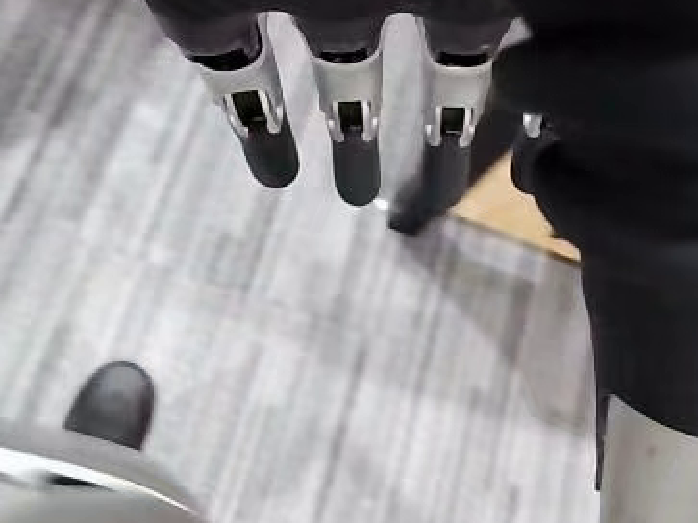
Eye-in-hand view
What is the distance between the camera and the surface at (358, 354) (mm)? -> ~637mm
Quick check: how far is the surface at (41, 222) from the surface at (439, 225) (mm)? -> ~418mm
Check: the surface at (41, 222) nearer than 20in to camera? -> no
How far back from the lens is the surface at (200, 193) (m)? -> ~0.666m
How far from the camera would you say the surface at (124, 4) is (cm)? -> ~72.5cm
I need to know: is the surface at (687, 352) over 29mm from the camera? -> yes
